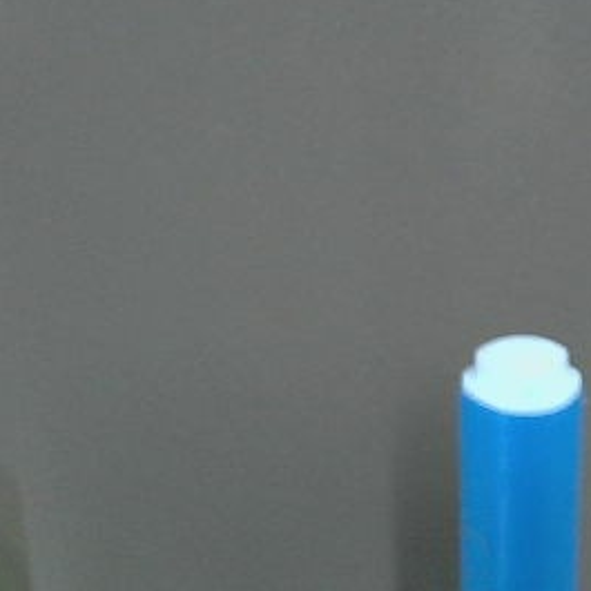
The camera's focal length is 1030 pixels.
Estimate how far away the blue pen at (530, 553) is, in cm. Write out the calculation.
Actual span ≈ 1.5 cm
Opposite edges: (462, 553), (576, 553)
Apparent span = 576 − 462 = 114 px
Distance = focal length × actual span / apparent span = 1030 × 1.5 / 114 = 13.6 cm
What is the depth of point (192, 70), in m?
0.200
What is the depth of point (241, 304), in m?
0.205
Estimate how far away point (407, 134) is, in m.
0.197
